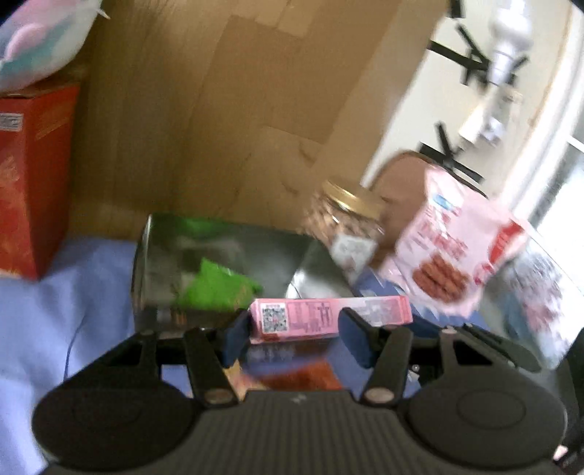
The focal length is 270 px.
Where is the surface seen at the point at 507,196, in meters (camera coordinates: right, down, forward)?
(0.518, -0.134, 0.518)

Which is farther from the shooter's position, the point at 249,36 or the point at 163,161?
the point at 163,161

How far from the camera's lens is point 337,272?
292 millimetres

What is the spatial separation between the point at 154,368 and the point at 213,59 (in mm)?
299

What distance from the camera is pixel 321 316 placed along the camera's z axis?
0.486 ft

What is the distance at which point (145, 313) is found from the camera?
16.5 centimetres

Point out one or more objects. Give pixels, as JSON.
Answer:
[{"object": "long pink snack box", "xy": [328, 318]}, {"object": "green packet", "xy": [215, 288]}, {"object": "red box", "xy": [33, 175]}, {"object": "open dark green box", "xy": [218, 255]}]

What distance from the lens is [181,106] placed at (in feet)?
0.84

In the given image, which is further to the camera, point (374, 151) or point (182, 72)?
point (374, 151)

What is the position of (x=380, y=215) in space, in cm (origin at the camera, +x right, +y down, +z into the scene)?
(10.3, -4.5, 33.4)

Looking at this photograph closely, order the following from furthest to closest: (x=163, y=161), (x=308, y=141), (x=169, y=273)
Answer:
(x=308, y=141), (x=163, y=161), (x=169, y=273)

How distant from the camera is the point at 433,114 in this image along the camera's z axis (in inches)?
14.09

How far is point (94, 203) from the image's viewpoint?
0.28 m

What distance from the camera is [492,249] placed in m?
0.38

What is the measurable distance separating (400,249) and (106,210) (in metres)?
0.48

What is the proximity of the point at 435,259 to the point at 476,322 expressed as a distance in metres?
0.20

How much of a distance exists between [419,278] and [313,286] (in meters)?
0.26

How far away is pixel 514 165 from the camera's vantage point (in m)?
0.49
